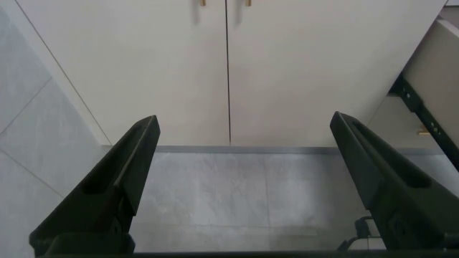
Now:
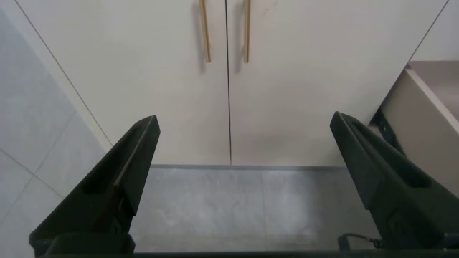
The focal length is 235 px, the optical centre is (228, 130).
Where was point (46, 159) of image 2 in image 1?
[11, 127]
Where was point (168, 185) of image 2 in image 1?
[160, 169]
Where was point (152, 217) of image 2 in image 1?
[142, 203]
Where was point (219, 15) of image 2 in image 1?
out of view
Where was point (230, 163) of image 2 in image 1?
[229, 144]
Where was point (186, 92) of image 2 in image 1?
[177, 51]
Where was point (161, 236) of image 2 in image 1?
[152, 224]
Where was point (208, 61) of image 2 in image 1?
[202, 4]
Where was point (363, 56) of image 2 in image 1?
out of view
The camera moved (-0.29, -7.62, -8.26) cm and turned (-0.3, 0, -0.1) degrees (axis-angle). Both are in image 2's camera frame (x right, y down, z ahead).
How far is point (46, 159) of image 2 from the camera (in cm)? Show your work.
In image 1: (11, 127)
Lens distortion: small
Corrected for the turn = (11, 127) rotated by (0.3, 0, 0.1) degrees = (11, 125)
Disparity in x = 11 - 46 = -35 px
Pixels from centre = 11 - 228 = -217 px
Depth = (focal length × move right - pixels from centre × move ahead) / disparity = (235 × (-0.29) - (-217) × (-8.26)) / (-35) = (-68.15 - 1792.42) / (-35) = -1860.57 / (-35) = 53.2 cm
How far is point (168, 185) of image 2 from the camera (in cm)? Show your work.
In image 1: (160, 169)
Lens distortion: small
Corrected for the turn = (160, 169) rotated by (0.3, 0, 0.1) degrees = (160, 168)
Disparity in y = 168 - 185 = -17 px
Pixels from centre = 168 - 130 = 38 px
Depth = (focal length × move down - pixels from centre × move ahead) / disparity = (235 × (-7.62) - 38 × (-8.26)) / (-17) = (-1790.7 - (-313.88)) / (-17) = -1476.82 / (-17) = 86.9 cm
